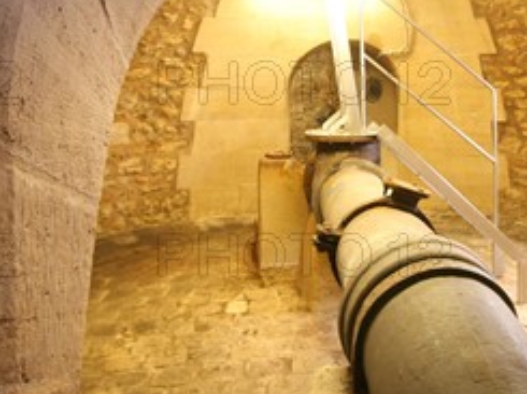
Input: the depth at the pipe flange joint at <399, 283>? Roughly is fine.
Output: 7 feet.
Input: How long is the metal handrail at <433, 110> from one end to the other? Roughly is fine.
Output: 7 feet.
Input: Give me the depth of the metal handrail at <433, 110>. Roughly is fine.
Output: 16 feet.
